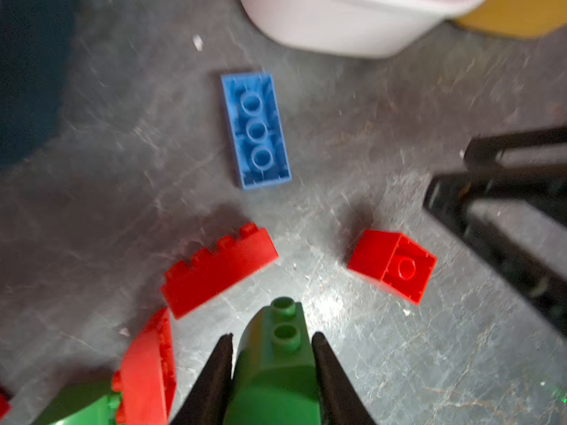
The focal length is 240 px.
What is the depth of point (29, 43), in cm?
13.6
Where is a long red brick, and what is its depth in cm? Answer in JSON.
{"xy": [219, 270], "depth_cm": 13.1}
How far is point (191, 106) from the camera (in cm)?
16.0
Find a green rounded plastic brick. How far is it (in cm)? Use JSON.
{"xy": [276, 360], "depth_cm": 7.2}
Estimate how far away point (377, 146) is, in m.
0.19
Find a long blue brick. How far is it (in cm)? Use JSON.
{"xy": [255, 130], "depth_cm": 15.2}
